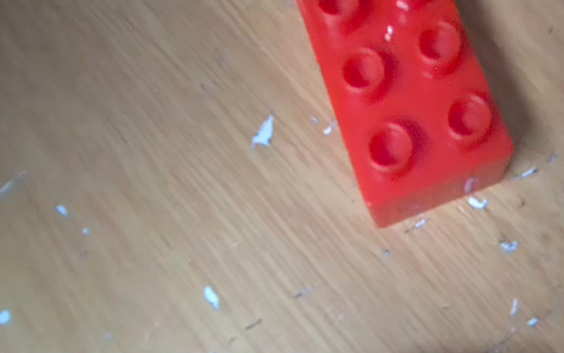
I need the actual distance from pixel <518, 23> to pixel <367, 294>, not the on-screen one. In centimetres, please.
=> ~7.4 centimetres
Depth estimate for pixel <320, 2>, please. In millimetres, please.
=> ~102 millimetres
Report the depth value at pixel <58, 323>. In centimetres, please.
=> ~12.2 centimetres
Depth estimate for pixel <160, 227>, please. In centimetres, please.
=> ~12.2 centimetres
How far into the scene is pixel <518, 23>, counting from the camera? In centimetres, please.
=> ~11.2 centimetres
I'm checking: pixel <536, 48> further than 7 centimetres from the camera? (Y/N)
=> Y
